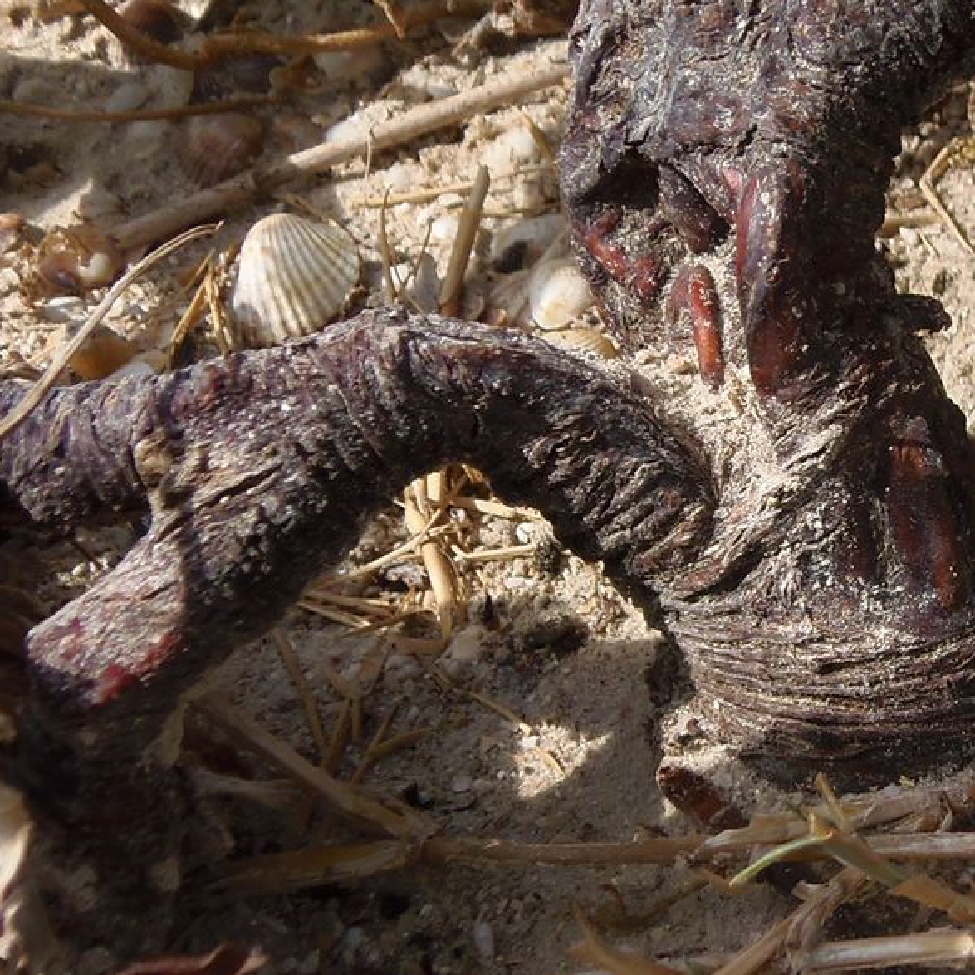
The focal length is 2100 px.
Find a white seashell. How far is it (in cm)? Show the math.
Location: (291, 278)
Edge pixels: (241, 333), (338, 228)
Apparent size = √((338 − 241)² + (333 − 228)²) = 143 px
Actual size ≈ 1.7 cm
Depth = focal length × actual size / apparent size = 2100 × 1.7 / 143 = 25.0 cm
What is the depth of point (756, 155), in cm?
19.8
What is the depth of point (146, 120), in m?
0.27
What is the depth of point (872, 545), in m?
0.20
